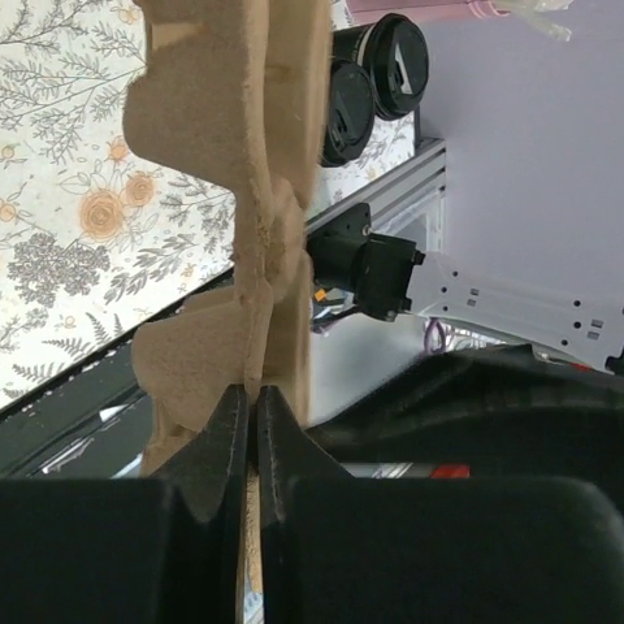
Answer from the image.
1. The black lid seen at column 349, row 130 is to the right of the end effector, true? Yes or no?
Yes
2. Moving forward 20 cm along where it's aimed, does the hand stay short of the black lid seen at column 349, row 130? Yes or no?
Yes
